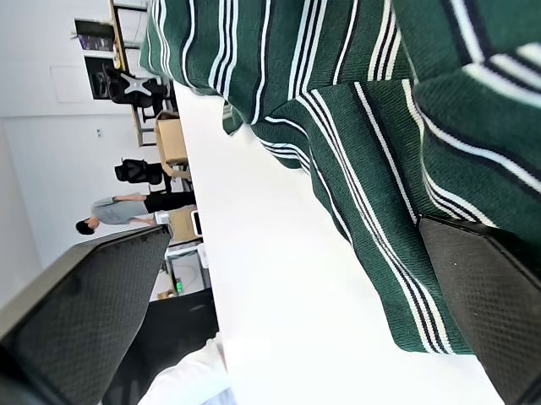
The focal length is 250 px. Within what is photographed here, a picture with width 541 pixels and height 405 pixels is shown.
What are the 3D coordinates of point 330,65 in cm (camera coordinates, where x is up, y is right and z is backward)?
(6.3, 2.1, -10.7)

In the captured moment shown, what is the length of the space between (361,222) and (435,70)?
0.060 metres

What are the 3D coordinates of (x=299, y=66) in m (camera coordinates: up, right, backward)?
(0.070, 0.009, -0.121)

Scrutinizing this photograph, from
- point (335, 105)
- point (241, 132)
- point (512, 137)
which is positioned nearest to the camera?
point (512, 137)

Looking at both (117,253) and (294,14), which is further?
(294,14)

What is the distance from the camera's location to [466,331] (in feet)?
0.230

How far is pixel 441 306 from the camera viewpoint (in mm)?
88

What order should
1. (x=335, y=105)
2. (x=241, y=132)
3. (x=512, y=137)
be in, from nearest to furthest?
(x=512, y=137), (x=335, y=105), (x=241, y=132)

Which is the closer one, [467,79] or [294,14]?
[467,79]

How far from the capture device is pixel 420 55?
0.072m

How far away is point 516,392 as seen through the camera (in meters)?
0.054

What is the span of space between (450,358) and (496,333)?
55 mm

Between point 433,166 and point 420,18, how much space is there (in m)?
0.041

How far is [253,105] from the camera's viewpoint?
15.8 cm

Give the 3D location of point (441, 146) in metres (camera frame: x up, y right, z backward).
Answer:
(0.020, 0.047, -0.075)

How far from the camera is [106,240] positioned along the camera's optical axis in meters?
0.069

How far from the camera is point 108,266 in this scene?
6.4cm

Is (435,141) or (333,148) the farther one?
(333,148)

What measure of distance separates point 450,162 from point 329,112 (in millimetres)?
53

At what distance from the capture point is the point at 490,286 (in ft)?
0.198

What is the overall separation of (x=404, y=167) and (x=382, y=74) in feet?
0.111

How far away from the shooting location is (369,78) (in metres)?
0.095

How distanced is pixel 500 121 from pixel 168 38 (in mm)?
221
